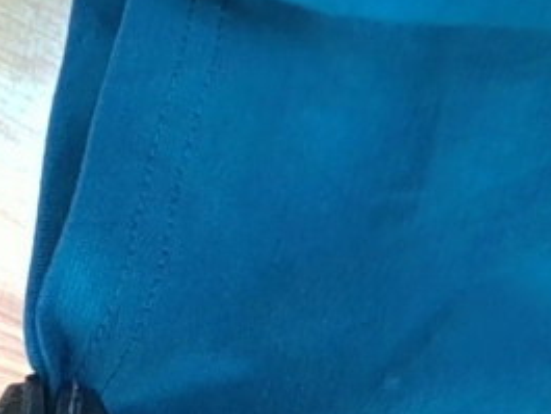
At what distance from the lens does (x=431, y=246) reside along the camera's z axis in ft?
0.58

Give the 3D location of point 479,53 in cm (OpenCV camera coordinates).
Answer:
(3.3, -2.5, 16.8)

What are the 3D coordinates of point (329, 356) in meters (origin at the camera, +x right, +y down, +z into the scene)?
(0.010, 0.030, 0.183)

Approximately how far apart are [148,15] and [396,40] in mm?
43

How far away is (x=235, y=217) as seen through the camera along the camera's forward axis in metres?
0.18

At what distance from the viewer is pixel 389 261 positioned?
0.585ft

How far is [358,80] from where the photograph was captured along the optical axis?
16.9 centimetres

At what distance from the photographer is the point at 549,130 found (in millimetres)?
171

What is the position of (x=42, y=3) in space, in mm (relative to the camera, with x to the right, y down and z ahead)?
(-49, -43, 188)

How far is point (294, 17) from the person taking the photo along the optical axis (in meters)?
0.17

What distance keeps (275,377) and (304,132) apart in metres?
0.05

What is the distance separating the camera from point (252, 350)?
7.22 inches

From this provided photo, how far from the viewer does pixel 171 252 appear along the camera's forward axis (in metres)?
0.18

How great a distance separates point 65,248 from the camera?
16.5 centimetres

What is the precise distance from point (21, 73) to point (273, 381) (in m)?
0.09

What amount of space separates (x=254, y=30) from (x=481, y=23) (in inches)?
1.44

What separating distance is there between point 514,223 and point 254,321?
0.163 feet
